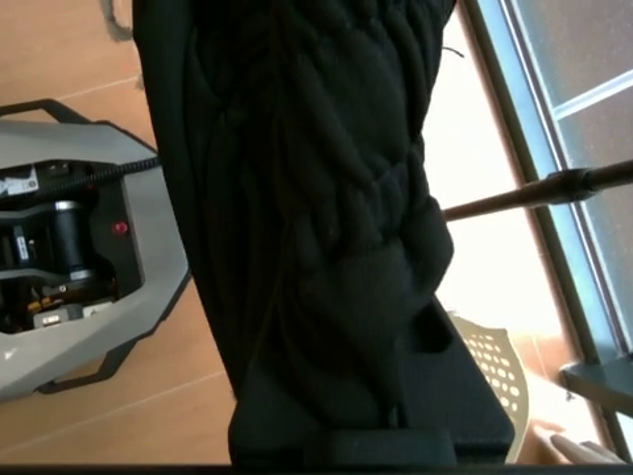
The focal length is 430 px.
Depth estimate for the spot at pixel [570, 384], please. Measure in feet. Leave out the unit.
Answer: 4.1
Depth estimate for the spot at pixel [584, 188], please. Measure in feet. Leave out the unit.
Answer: 1.3
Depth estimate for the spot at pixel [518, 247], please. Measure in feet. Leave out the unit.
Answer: 4.3
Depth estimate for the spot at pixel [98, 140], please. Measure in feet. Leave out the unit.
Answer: 2.8
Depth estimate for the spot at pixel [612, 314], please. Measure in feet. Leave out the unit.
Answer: 4.2
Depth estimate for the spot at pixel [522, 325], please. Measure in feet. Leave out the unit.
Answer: 4.3
